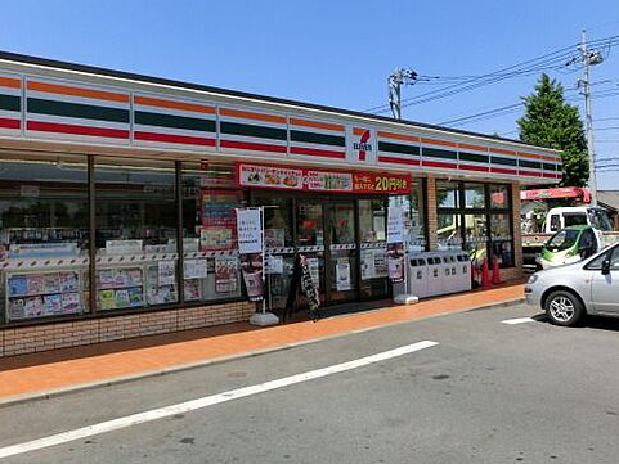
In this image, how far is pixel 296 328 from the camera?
10524 millimetres

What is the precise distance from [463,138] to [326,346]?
818cm

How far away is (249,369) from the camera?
781 centimetres

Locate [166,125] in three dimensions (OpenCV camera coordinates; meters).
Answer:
(-2.26, -1.69, 9.28)

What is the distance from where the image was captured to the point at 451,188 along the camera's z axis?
16.2 metres

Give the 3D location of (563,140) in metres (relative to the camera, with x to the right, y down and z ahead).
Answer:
(14.63, -5.28, 34.16)

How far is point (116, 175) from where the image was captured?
9.80 metres

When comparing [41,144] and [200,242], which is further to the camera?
[200,242]

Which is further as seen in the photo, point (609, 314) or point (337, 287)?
point (337, 287)

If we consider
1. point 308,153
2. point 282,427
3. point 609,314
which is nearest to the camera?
point 282,427

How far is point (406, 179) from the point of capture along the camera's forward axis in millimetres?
14085

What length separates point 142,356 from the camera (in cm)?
847

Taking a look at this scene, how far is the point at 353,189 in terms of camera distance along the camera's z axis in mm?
12854

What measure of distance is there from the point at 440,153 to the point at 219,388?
942 centimetres

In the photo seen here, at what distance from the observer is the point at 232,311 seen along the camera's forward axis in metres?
11.1

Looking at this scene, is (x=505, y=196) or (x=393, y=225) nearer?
(x=393, y=225)

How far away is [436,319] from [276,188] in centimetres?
394

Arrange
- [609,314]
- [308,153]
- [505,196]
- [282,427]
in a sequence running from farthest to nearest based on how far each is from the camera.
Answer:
[505,196], [308,153], [609,314], [282,427]

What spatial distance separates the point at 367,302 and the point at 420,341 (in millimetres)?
4226

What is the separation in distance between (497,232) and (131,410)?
1394 cm

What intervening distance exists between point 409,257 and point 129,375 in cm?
782

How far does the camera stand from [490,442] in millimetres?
4920

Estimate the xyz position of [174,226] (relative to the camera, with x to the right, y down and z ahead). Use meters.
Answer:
(-2.39, -0.09, 10.43)
